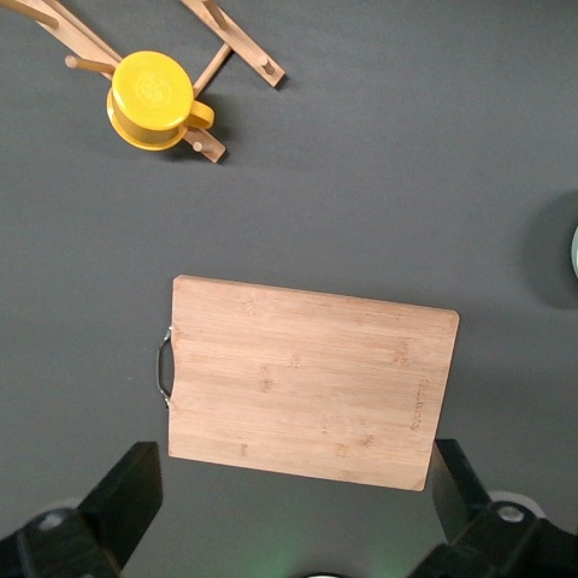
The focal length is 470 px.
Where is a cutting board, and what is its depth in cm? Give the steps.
Location: (298, 382)
Endpoints: (174, 366), (441, 401)
Size in the image = sqrt((441 - 174)**2 + (401 - 366)**2) = 269 px
Actual size ~ 32.5 cm
Distance from the camera = focal length * actual size / size in the image = 470 * 32.5 / 269 = 56.8 cm
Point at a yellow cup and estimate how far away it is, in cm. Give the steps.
Location: (153, 108)
Endpoints: (122, 60), (179, 142)
Size in the image = sqrt((179 - 122)**2 + (142 - 60)**2) = 100 px
Actual size ~ 8.9 cm
Distance from the camera = focal length * actual size / size in the image = 470 * 8.9 / 100 = 41.8 cm
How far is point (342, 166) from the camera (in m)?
0.510
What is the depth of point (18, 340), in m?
0.580
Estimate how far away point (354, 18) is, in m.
0.473
